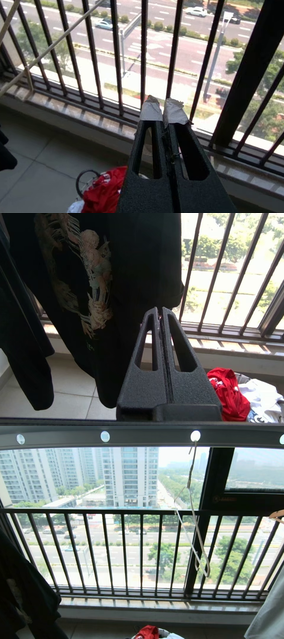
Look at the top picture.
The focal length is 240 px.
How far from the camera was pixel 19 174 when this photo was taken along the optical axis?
4.728 feet

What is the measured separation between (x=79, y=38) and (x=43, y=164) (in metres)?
0.833

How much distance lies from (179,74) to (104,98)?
51.6cm

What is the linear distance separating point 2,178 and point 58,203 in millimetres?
399

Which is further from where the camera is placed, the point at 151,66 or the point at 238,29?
the point at 151,66

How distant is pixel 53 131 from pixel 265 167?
4.220 ft

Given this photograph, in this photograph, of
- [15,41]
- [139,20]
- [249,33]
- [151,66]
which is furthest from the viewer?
[15,41]

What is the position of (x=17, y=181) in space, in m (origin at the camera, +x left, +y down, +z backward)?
(0.739, 0.446, -1.414)

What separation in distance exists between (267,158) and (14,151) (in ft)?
4.822

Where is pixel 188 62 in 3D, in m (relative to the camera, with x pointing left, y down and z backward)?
(-0.184, -0.173, -0.948)

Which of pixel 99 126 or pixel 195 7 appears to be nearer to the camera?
pixel 195 7

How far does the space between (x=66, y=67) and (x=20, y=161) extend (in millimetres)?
686

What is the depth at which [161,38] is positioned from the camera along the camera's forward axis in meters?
0.919

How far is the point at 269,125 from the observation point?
3.307 ft

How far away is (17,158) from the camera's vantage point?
151.2 centimetres

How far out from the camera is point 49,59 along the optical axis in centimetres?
133.4

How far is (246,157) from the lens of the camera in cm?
113.3

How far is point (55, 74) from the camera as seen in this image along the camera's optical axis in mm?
1421

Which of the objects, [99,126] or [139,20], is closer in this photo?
[139,20]

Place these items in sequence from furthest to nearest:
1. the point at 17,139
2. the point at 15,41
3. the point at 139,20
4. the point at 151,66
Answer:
the point at 17,139
the point at 15,41
the point at 151,66
the point at 139,20

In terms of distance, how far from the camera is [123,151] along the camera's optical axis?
1400mm

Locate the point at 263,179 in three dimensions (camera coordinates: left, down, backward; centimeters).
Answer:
(-57.1, 34.1, -110.8)

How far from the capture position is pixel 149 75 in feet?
3.560
